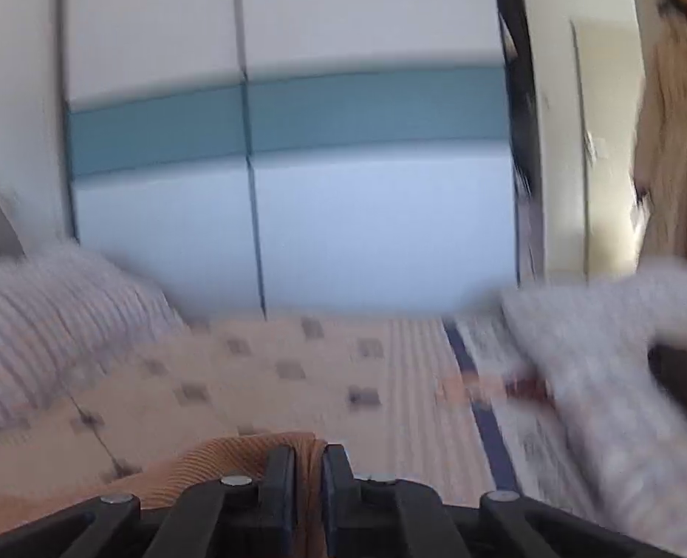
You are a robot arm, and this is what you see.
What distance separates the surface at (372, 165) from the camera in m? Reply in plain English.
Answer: About 1.77 m.
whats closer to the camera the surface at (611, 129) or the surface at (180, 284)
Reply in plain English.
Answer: The surface at (180, 284) is nearer the lens.
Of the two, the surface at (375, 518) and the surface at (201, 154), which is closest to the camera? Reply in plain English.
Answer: The surface at (375, 518) is the nearer one.
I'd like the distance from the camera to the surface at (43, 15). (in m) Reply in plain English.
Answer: Approximately 1.70 m.
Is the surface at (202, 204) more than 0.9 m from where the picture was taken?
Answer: Yes.
